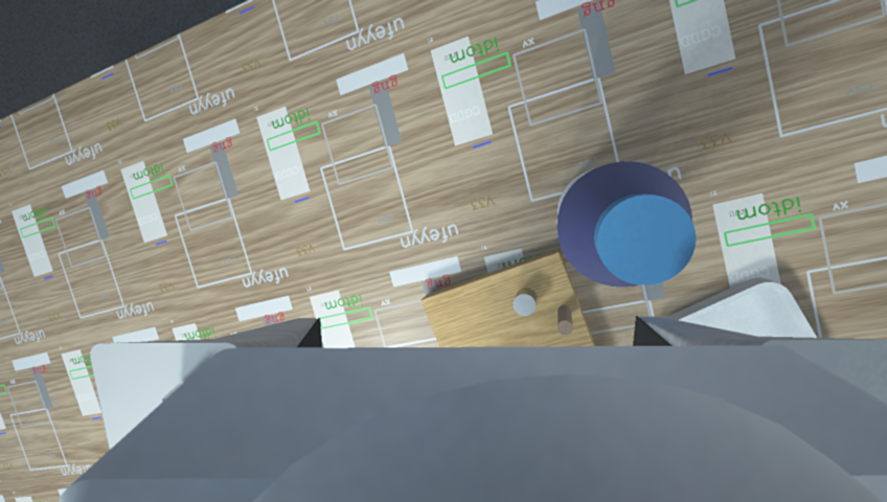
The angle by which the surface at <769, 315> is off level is 0°.
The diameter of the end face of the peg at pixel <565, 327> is 10 mm.
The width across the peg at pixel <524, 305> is 15 mm.
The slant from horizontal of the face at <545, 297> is 0°.
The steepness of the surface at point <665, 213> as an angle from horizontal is 0°.
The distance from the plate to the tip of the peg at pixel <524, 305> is 19 mm.
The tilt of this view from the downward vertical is 17°.
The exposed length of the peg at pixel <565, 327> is 37 mm.
